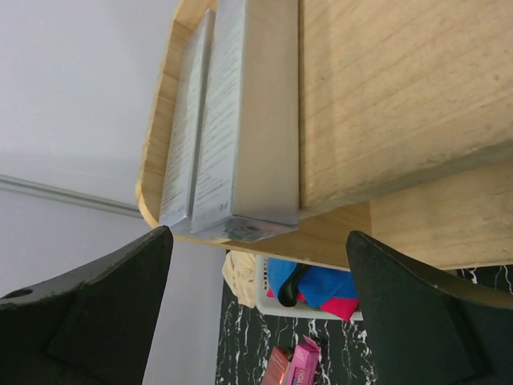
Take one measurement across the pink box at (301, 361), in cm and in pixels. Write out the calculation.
True size ~ 5.0 cm
Edge pixels: (293, 359), (317, 366)
Apparent size = sqrt((317 - 293)**2 + (366 - 359)**2) = 25 px
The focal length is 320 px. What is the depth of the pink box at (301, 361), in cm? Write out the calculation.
Depth = focal length * true size / apparent size = 320 * 5.0 / 25 = 64.0 cm
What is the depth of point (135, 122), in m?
0.518
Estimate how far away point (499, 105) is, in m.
0.093
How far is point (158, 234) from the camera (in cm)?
13.4
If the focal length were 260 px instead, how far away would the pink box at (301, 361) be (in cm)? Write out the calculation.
Depth = focal length * true size / apparent size = 260 * 5.0 / 25 = 52.0 cm
